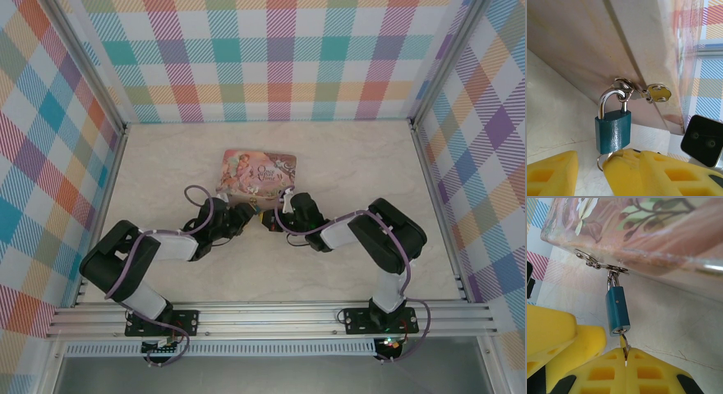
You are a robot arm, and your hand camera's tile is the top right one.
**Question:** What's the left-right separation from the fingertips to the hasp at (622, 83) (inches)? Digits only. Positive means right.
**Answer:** 0.3

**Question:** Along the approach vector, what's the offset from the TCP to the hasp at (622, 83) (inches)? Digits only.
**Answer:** 0.8

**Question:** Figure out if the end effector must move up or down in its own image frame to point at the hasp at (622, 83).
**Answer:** up

